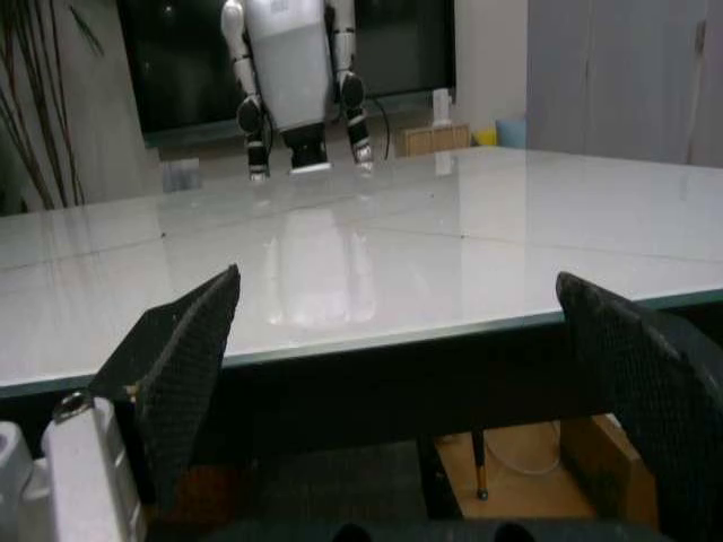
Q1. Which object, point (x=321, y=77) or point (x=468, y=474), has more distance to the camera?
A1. Point (x=468, y=474)

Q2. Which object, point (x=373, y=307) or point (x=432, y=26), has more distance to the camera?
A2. Point (x=432, y=26)

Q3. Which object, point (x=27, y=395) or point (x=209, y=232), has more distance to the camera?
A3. Point (x=209, y=232)

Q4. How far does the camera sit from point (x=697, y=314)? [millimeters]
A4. Approximately 143 millimeters

